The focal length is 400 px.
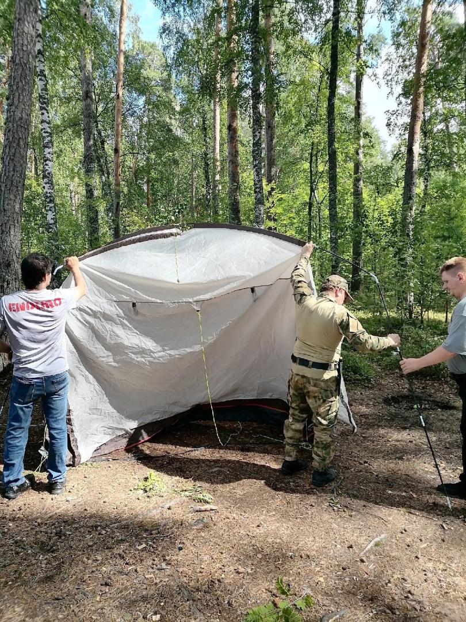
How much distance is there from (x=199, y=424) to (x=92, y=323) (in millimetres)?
1813

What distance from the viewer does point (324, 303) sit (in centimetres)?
331

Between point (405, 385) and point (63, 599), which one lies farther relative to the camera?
point (405, 385)

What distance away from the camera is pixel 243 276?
3.91 metres

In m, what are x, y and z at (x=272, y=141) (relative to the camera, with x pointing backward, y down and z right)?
(-11.76, -5.02, 1.17)

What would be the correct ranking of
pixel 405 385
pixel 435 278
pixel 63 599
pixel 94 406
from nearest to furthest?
pixel 63 599, pixel 94 406, pixel 405 385, pixel 435 278

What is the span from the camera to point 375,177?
525 inches

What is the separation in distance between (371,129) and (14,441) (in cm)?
3113

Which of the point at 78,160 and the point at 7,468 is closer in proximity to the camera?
the point at 7,468

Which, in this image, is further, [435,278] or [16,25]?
[435,278]

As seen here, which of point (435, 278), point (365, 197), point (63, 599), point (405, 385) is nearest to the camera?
point (63, 599)

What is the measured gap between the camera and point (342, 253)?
11102mm

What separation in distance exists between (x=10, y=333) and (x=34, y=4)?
4.77 m

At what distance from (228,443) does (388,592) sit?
2330mm

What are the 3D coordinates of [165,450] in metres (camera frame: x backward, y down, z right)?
(-4.23, 1.49, -0.72)

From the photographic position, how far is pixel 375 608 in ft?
7.20

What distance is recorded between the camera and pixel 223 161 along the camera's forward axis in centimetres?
1744

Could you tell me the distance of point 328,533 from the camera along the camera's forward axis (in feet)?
9.32

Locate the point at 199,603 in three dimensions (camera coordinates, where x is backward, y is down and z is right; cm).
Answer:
(-222, 164, -19)

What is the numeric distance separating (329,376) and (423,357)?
2.43 feet

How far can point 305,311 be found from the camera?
3389 mm

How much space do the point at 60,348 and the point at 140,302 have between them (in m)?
1.11

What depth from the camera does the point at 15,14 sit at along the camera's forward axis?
5.16 metres
